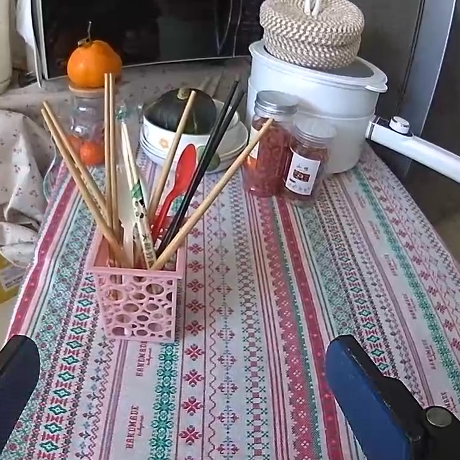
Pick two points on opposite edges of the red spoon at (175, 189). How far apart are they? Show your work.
Actual size ≈ 9.0 cm
Edges: (155, 240), (194, 146)
Size in the image = sqrt((194 - 155)^2 + (240 - 146)^2) = 102 px
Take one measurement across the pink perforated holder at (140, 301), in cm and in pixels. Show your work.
Actual size ≈ 7.2 cm
Edges: (95, 283), (181, 297)
Size in the image = sqrt((181 - 95)^2 + (297 - 283)^2) = 87 px
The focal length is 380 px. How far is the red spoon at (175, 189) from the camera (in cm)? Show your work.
Distance from the camera = focal length * actual size / size in the image = 380 * 9.0 / 102 = 33.5 cm
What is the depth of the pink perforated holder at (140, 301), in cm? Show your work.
Distance from the camera = focal length * actual size / size in the image = 380 * 7.2 / 87 = 31.4 cm
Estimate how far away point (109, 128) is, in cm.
30.1
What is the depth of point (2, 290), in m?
0.724
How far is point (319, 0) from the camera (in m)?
0.469
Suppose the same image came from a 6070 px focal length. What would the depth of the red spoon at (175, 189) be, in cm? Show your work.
Distance from the camera = focal length * actual size / size in the image = 6070 * 9.0 / 102 = 535.6 cm
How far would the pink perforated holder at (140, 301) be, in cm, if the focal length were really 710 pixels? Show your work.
Distance from the camera = focal length * actual size / size in the image = 710 * 7.2 / 87 = 58.8 cm
